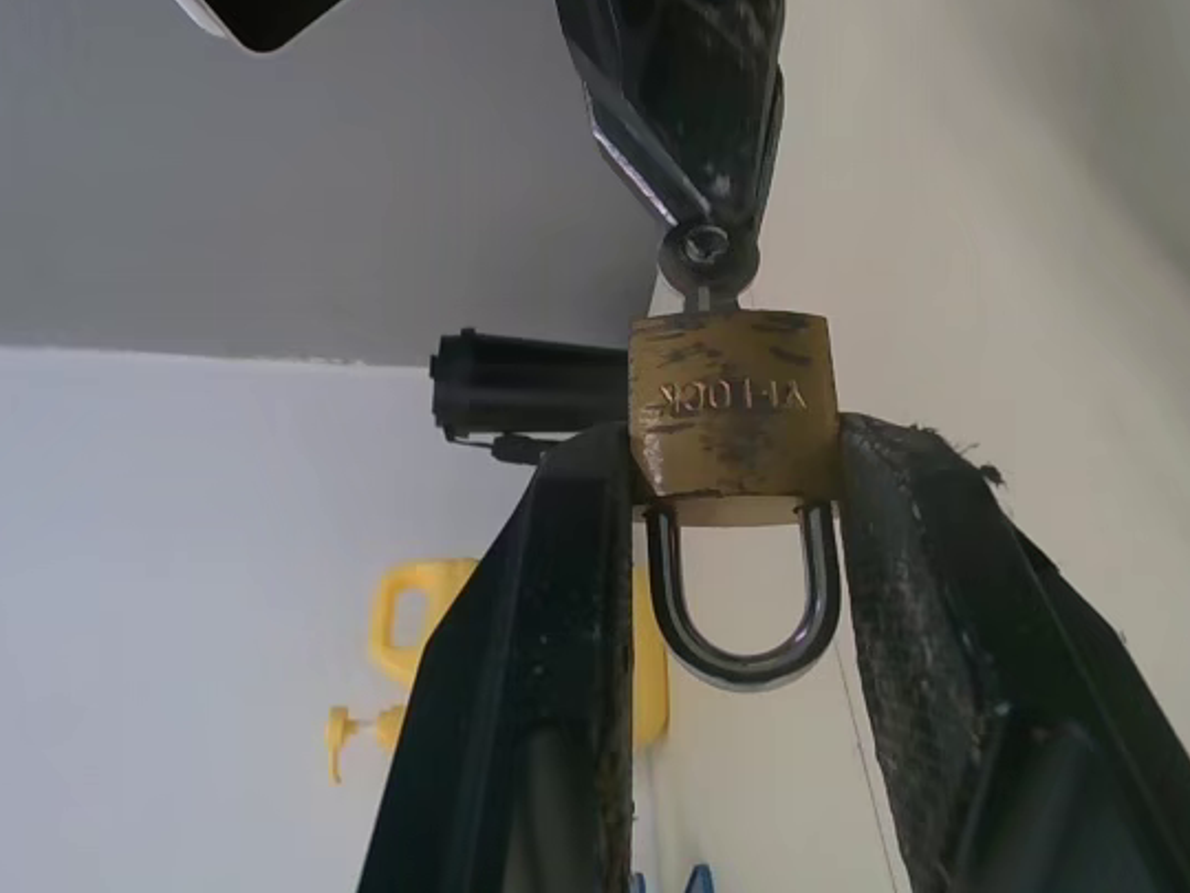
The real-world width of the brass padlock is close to 2.0 cm.
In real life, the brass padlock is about 4.2 cm long.
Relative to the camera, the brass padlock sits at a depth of 9.6 cm.
